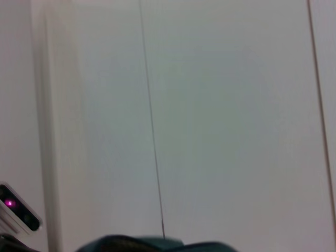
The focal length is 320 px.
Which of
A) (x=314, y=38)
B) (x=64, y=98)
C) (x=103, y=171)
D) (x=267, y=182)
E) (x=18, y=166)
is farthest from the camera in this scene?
(x=18, y=166)

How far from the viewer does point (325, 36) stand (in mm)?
406

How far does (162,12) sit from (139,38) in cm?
9.8

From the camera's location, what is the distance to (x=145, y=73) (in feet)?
2.381

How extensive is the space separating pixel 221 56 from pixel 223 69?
0.022 m

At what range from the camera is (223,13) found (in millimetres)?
534

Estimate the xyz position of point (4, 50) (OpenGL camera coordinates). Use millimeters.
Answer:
(-702, 323, -1348)

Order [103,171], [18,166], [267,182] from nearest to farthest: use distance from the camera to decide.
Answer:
[267,182] → [103,171] → [18,166]

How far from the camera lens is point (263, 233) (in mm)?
495

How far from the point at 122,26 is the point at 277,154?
519mm

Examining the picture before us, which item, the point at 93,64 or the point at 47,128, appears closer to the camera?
the point at 93,64

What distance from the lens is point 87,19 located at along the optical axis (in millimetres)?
955

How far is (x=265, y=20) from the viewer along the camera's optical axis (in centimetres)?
47.2

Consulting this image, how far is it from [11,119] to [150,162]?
89.0 centimetres

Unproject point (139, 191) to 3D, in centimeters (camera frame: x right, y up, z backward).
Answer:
(-7.8, -15.5, -77.2)

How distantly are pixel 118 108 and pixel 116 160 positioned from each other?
0.141 meters

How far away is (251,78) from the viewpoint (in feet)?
1.626

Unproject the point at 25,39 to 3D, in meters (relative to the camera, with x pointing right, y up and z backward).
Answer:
(-0.627, 0.378, -1.379)

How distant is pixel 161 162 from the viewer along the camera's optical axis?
69.6 centimetres

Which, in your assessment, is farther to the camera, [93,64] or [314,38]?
[93,64]

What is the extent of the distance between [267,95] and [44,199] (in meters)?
1.196

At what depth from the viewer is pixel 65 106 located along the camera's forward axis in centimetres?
115.4

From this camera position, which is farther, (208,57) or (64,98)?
(64,98)
